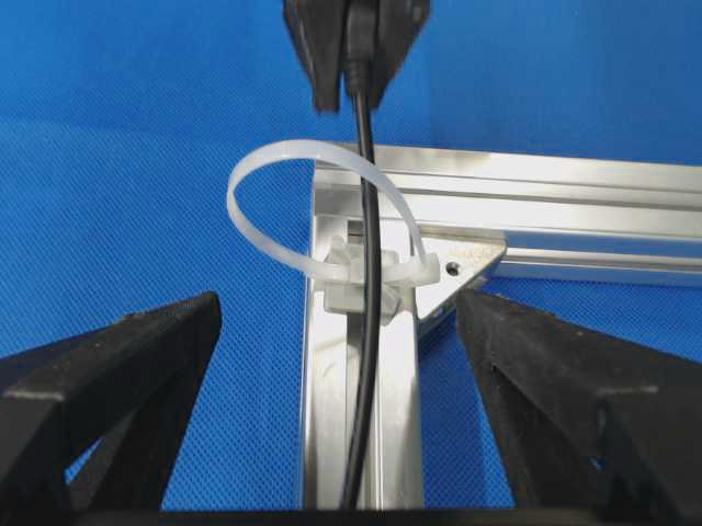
Can you tell how far pixel (453, 125) is from the camera? -> 0.264 metres
Could you estimate how far the small white mount at (358, 279) is from the camera? -> 0.186 metres
Depth to pixel (283, 220), please. -> 0.234 metres
How much distance lies between pixel (231, 495) and the small white mount at (358, 279), point to point? -> 0.066 metres
Does pixel (417, 424) fall at a range of less than 0.073 metres from the camera? -> nope
what depth is pixel (695, 172) at -> 0.223 metres
